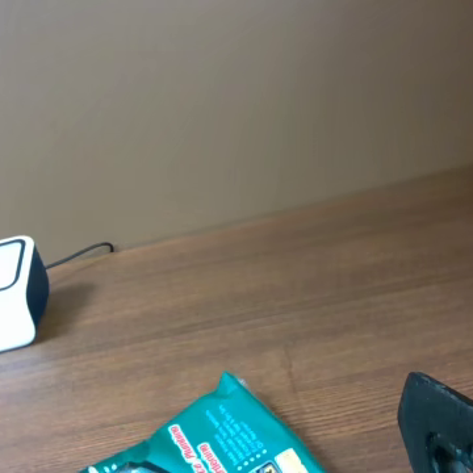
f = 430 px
The package is located 198 millimeters from the end effector's fingertips.
